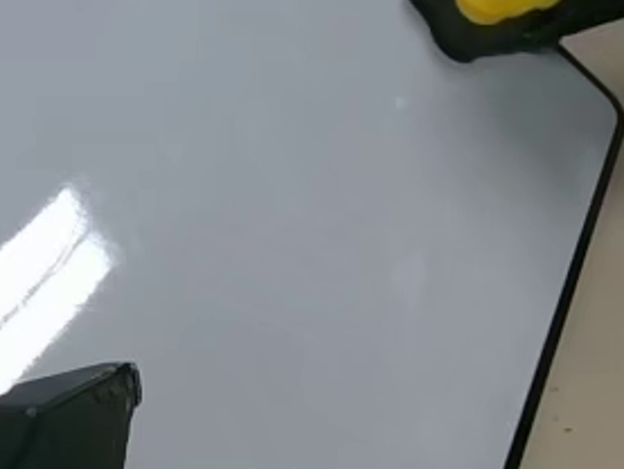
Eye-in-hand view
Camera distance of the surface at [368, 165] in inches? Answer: 10.2 in.
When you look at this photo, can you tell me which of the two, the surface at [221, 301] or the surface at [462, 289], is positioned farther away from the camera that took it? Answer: The surface at [462, 289].
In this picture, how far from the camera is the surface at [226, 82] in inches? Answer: 9.6 in.
